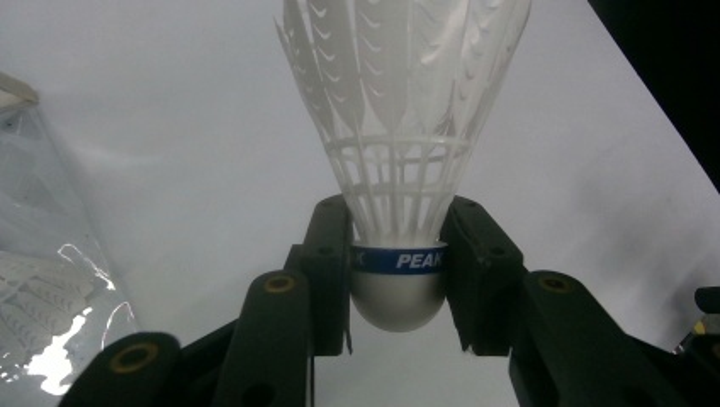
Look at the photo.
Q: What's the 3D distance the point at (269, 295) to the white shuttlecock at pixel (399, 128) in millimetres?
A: approx 41 mm
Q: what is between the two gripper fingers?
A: the base of a white shuttlecock is between them.
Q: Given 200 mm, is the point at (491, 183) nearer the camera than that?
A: no
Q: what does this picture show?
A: a white shuttlecock gripped between two dark robot fingers over a pale surface.
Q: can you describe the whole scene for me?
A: a dark two-fingered gripper is holding a white shuttlecock by its rounded base, which has a blue band with white lettering. behind it is a plain pale surface, with a shiny clear plastic bag at the left that seems to have another shuttlecock in it. the upper right corner is black.
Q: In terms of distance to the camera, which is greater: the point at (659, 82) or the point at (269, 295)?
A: Probably the point at (659, 82).
